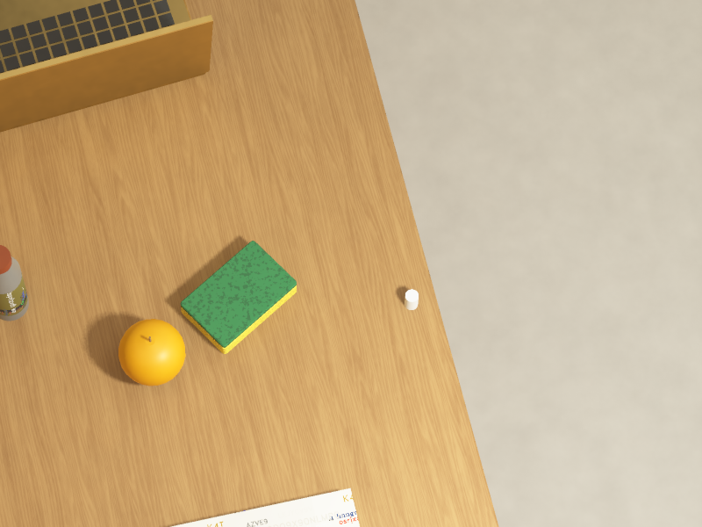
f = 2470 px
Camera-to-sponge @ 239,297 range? 278 cm
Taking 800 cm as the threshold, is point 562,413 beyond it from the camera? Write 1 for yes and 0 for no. 0
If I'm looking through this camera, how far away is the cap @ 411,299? 279 cm
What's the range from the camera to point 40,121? 290 cm
